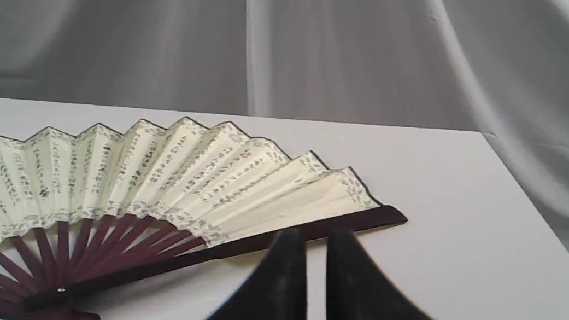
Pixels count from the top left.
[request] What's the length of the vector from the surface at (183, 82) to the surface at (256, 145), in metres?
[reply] approximately 0.918 metres
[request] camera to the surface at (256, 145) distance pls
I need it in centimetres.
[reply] approximately 59.5 centimetres
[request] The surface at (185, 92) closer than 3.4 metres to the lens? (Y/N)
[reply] Y
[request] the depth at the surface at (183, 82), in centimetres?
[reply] approximately 145.2 centimetres
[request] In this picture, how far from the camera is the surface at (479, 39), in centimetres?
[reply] approximately 138.5 centimetres
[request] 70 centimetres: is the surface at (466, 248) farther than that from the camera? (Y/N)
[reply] N
